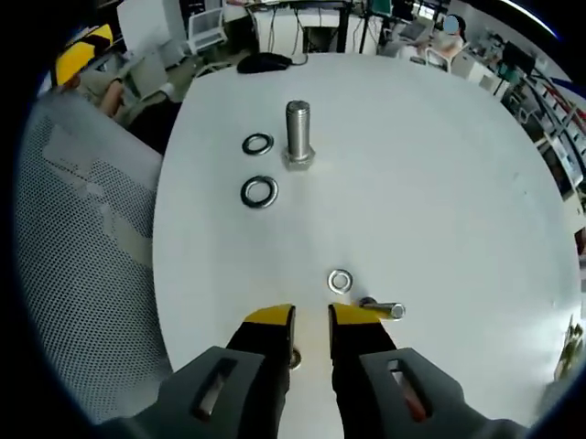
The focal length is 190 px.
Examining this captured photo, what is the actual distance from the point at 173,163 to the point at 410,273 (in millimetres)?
287

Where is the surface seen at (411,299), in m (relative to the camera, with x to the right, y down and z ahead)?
(0.089, 0.068, 0.136)

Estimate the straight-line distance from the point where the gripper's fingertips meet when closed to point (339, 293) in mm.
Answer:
19

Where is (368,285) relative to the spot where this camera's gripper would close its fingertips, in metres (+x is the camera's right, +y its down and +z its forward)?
(0.039, -0.002, 0.014)

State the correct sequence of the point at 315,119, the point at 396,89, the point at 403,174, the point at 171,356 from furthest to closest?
1. the point at 396,89
2. the point at 315,119
3. the point at 403,174
4. the point at 171,356

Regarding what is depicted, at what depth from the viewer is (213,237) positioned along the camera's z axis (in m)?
0.16

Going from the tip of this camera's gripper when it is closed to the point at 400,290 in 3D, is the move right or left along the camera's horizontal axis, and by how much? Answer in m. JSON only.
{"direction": "right", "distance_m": 0.068}

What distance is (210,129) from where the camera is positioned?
22.0 centimetres

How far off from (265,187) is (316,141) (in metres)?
0.08

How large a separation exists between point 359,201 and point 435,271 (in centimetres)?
9.9

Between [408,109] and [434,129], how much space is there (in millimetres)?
54

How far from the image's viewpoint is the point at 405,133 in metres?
0.22

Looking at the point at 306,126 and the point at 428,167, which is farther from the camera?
the point at 428,167

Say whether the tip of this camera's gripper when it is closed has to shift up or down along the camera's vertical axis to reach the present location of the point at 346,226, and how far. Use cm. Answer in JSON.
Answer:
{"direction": "up", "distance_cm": 4.9}

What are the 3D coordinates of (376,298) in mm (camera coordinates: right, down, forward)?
(57, 63, 138)

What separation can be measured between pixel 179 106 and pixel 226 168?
0.71 m

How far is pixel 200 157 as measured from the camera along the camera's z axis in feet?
0.65

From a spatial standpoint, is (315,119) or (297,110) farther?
(315,119)

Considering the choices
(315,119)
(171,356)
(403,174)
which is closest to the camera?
(171,356)

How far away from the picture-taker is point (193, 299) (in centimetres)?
13.5

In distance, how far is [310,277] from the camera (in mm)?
145

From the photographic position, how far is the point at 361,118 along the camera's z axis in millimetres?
225

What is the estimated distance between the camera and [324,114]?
0.741 feet

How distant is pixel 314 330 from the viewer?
12.8 cm

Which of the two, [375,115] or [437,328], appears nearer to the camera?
[437,328]

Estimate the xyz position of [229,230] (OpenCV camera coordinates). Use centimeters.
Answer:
(-6.6, 1.0, 16.1)

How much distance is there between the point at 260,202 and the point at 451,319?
0.21 meters
